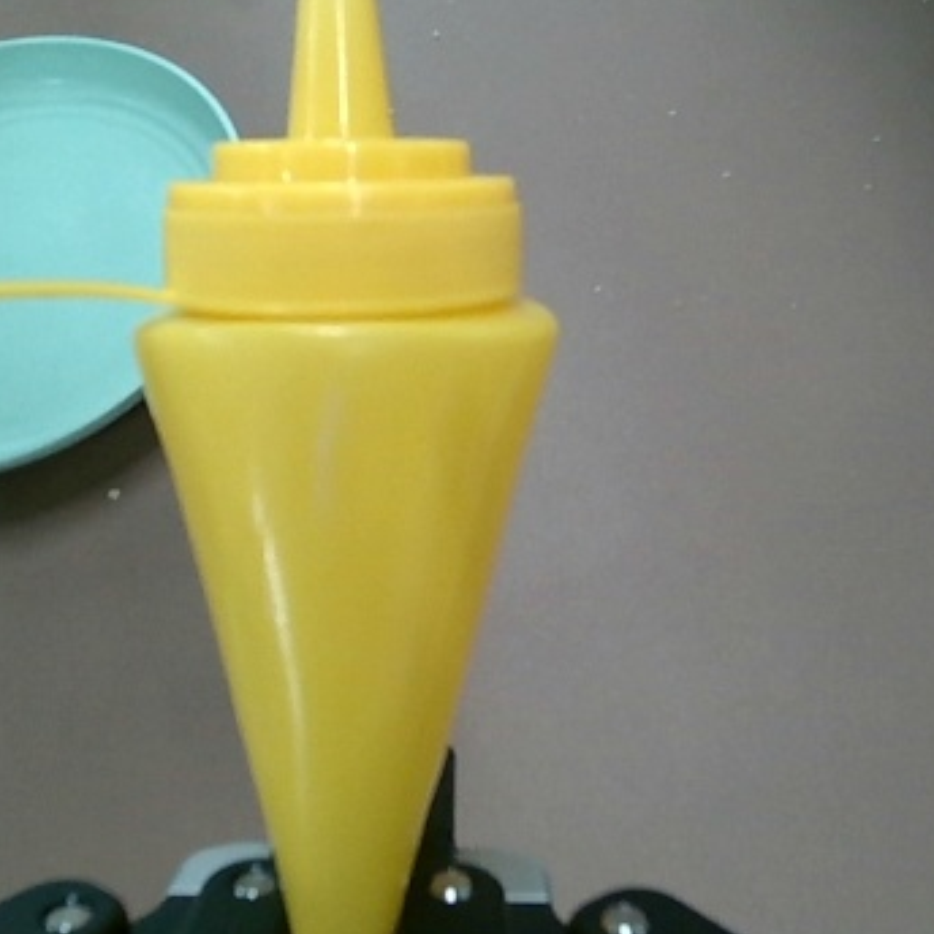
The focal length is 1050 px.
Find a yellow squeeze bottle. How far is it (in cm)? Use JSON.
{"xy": [348, 362], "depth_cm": 8.8}
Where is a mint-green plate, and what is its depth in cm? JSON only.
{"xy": [23, 158], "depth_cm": 41.9}
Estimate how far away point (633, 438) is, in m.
0.347
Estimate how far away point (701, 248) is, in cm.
38.1
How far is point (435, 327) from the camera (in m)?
0.090
